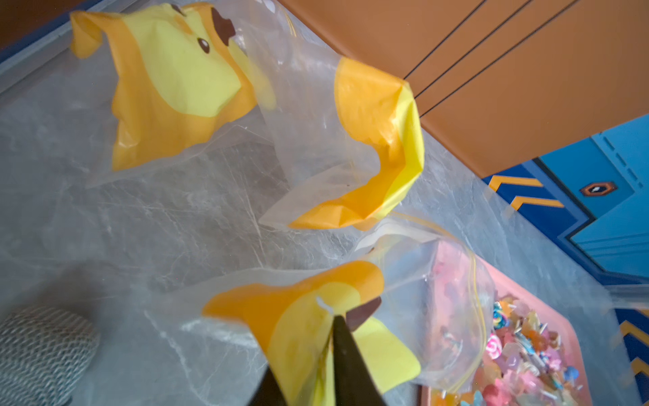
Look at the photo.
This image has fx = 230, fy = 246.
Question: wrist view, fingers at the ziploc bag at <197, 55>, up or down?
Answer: Move up in the image.

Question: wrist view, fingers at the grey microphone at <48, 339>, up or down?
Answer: Move down in the image.

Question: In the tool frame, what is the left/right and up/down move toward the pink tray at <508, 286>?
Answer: Shift 31.0 centimeters to the right and 19.6 centimeters down.

